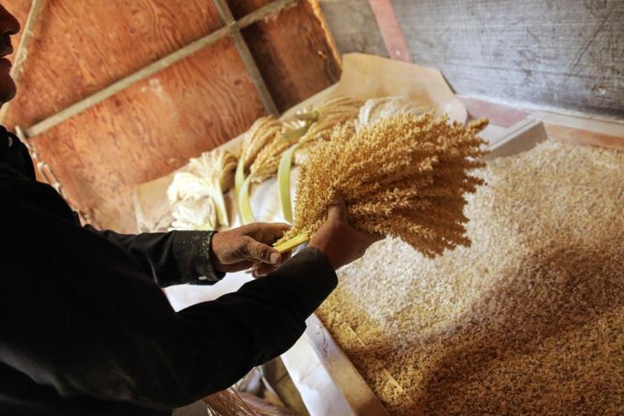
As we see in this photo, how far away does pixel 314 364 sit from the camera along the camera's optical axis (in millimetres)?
1872

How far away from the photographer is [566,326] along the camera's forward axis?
1399mm

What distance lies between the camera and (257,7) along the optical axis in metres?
4.53

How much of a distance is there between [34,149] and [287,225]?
136 inches

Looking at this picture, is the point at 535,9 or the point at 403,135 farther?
the point at 535,9

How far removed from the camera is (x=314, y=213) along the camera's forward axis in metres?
1.44

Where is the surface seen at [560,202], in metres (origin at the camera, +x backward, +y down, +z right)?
(-1.89, -0.02, 0.91)

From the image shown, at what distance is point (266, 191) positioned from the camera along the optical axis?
9.71ft

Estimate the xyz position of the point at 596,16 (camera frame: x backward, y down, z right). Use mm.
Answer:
(-1877, -690, 1027)

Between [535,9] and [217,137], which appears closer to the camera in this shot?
[535,9]

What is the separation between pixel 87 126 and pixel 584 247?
3947 millimetres

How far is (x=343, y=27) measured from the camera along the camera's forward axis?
4280 millimetres

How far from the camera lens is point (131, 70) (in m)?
4.30

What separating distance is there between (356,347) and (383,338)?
10 centimetres

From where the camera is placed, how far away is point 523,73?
2.42 meters

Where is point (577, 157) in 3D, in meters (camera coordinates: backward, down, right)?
(-2.08, -0.20, 1.06)

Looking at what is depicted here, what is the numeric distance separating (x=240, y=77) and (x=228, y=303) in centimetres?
388

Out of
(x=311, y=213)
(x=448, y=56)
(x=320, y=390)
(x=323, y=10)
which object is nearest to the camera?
(x=311, y=213)

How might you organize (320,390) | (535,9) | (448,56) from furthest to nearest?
(448,56) > (535,9) > (320,390)

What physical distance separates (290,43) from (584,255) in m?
3.71

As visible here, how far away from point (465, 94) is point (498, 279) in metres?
1.64

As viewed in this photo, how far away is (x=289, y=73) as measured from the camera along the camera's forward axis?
4.85m

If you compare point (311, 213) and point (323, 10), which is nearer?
point (311, 213)
